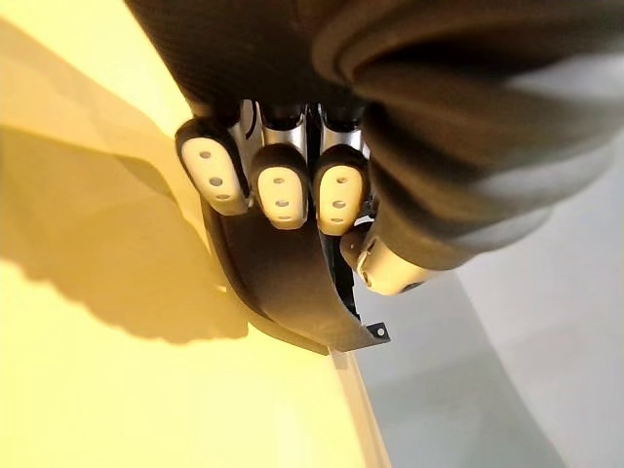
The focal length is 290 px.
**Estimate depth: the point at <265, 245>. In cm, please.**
14.6 centimeters

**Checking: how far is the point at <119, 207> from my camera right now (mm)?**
106 millimeters

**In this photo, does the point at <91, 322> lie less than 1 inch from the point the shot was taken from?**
no

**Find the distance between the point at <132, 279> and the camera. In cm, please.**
9.9 centimeters

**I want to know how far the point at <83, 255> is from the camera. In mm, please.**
87 millimeters

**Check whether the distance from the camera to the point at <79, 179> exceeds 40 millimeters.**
yes

